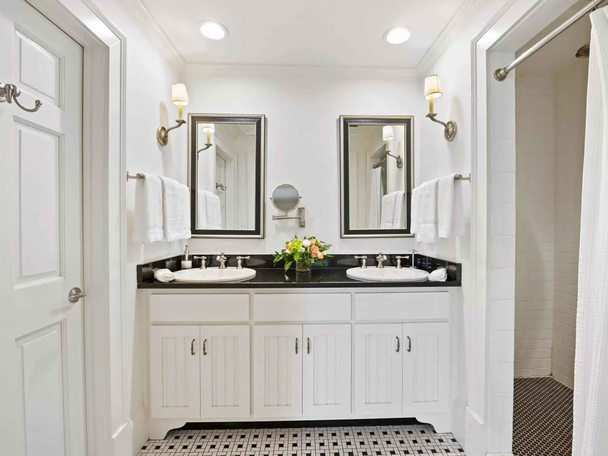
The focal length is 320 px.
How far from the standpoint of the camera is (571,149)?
2.23 meters

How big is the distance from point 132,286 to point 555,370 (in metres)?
3.00

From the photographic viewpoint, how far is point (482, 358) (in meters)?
1.56

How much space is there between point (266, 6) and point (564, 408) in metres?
3.01

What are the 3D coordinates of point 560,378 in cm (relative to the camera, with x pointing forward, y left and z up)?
(234, -193, -113)

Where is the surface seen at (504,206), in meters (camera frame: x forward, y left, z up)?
(1.55, -0.99, 0.11)

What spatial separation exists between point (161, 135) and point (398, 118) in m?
1.65

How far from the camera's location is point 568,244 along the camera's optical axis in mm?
2246

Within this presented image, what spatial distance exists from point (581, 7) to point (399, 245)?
64.0 inches

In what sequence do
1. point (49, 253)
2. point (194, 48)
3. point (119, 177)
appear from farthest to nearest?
point (194, 48) → point (119, 177) → point (49, 253)

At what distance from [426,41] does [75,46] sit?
6.26ft

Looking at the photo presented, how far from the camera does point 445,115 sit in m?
1.98

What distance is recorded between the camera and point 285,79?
2.44 m

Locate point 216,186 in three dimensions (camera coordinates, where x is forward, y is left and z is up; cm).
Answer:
(244, 65, 31)

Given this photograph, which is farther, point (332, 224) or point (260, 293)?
point (332, 224)

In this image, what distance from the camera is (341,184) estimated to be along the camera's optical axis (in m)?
2.42

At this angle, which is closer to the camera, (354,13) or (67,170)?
(67,170)

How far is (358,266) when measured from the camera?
7.99 feet

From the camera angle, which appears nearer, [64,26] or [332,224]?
[64,26]

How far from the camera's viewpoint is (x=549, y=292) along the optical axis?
2.39 meters

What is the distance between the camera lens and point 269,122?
245cm

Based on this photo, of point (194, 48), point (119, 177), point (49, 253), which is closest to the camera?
point (49, 253)

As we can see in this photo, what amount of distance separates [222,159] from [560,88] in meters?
2.56
